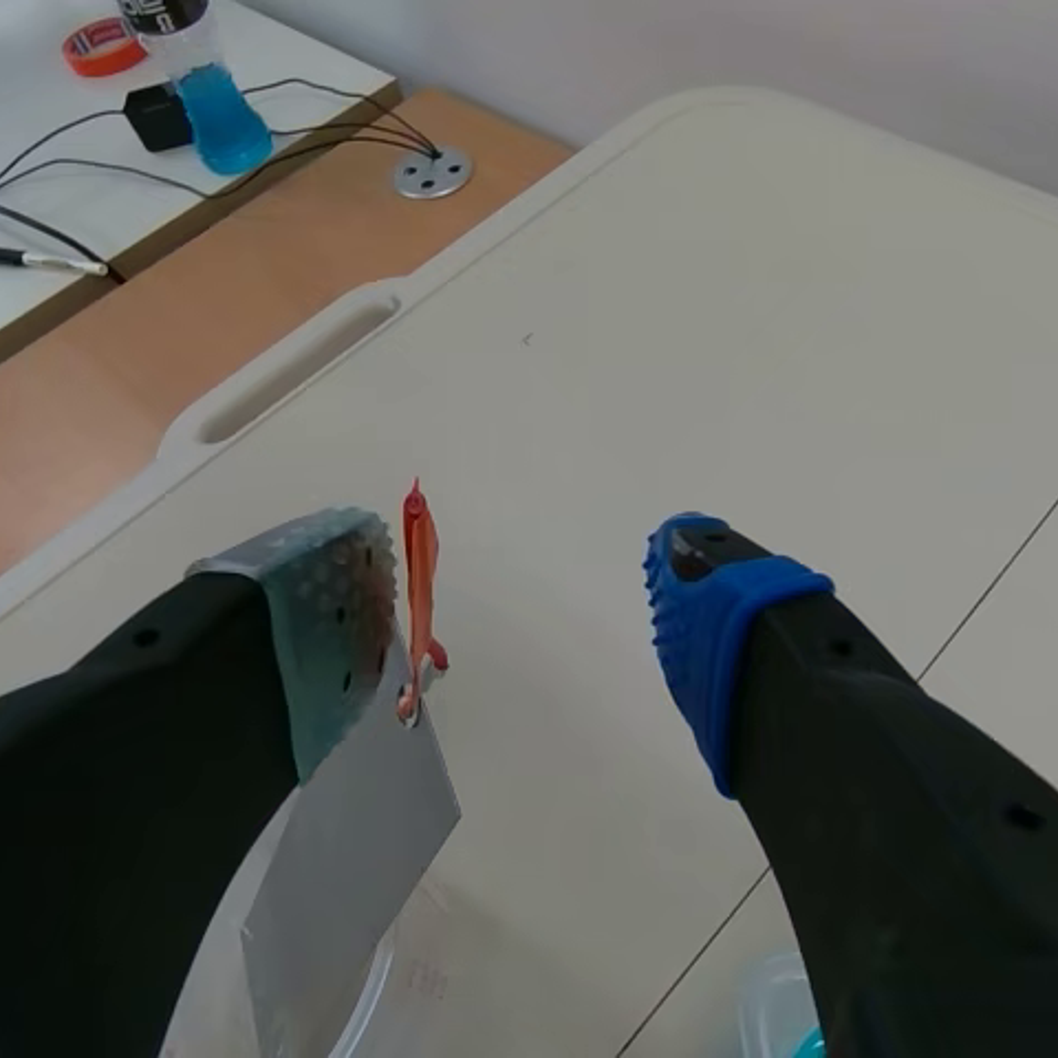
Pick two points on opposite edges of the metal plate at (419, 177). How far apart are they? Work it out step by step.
Real size ≈ 7.4 cm
Edge pixels: (393, 181), (473, 166)
Size in pixels = √((473 - 393)² + (181 - 166)²) = 81 px
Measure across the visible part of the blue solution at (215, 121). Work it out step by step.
Real size ≈ 5.5 cm
Edge pixels: (194, 132), (247, 106)
Size in pixels = √((247 - 194)² + (132 - 106)²) = 59 px
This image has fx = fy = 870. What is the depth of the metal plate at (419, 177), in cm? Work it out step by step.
Distance = focal length × real size / size in pixels = 870 × 7.4 / 81 = 79.5 cm
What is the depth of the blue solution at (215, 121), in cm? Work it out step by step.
Distance = focal length × real size / size in pixels = 870 × 5.5 / 59 = 81.1 cm
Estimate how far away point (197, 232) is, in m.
0.787
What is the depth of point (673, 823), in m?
0.251
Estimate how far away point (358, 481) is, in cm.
32.9
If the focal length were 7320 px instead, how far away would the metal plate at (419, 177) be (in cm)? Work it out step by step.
Distance = focal length × real size / size in pixels = 7320 × 7.4 / 81 = 668.7 cm
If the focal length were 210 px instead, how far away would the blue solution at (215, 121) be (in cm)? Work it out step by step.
Distance = focal length × real size / size in pixels = 210 × 5.5 / 59 = 19.6 cm
